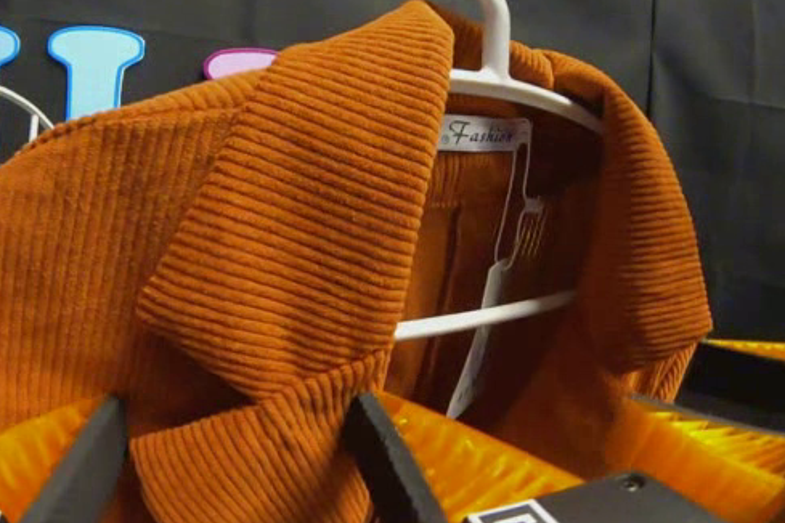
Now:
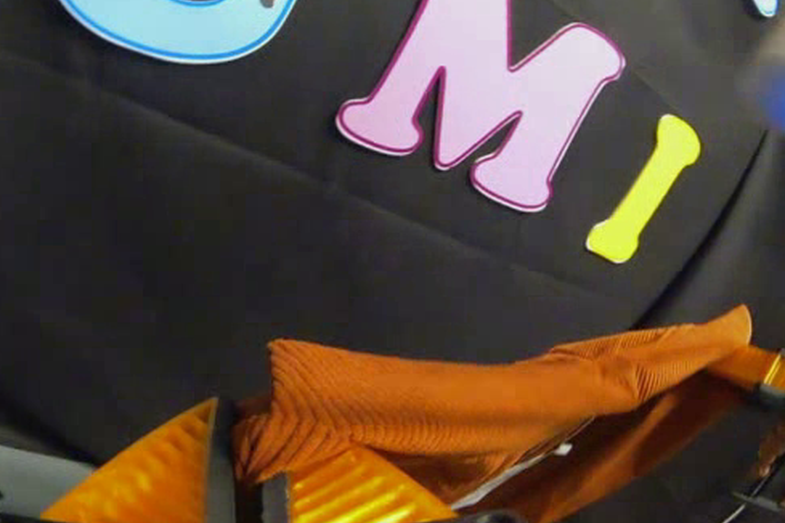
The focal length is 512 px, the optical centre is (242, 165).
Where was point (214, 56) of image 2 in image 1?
hidden
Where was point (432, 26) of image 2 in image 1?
hidden
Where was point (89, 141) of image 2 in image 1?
hidden
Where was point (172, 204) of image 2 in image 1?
hidden
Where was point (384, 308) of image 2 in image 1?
hidden
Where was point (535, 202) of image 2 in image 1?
hidden
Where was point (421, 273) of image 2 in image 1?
hidden
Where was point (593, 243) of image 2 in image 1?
hidden
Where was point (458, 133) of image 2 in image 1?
hidden
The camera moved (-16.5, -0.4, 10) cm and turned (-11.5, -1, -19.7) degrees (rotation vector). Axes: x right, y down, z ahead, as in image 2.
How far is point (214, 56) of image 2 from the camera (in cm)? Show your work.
Match in image 1: hidden, so can't triangulate
Depth ≈ 52.5 cm
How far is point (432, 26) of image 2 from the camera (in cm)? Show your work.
Match in image 1: hidden, so can't triangulate
Depth ≈ 54.0 cm
